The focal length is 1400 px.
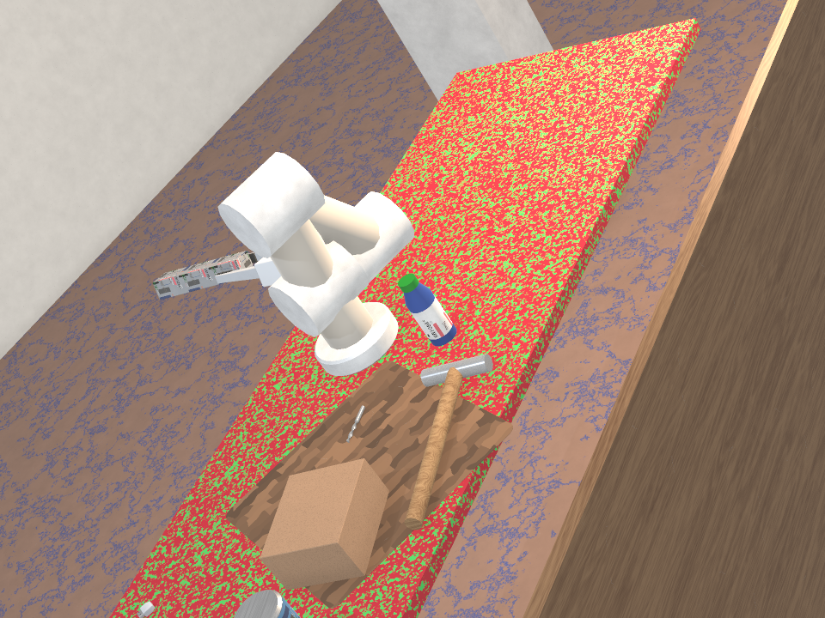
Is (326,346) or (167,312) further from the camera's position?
(167,312)

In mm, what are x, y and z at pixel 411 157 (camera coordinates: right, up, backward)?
(-3, 295, -2728)

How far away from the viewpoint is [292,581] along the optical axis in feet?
6.320

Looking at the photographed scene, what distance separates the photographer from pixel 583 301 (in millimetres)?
3540

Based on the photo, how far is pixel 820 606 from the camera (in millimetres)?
2026

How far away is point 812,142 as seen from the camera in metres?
2.136

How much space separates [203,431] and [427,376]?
200.3 cm

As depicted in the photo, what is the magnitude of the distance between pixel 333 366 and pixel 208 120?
3.527 meters

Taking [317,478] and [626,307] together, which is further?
[626,307]

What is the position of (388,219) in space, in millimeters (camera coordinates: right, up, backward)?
(-39, 150, -2337)

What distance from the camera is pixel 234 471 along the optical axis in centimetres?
222.9

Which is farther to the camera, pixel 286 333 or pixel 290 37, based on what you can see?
pixel 290 37

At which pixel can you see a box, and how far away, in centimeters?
(198, 275), 254.0 centimeters

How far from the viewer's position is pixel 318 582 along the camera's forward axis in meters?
1.915

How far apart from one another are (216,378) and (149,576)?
2.068 meters

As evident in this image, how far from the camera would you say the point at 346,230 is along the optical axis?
2.235 meters

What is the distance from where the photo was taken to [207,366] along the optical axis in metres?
4.268

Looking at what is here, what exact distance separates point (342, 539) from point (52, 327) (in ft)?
11.210
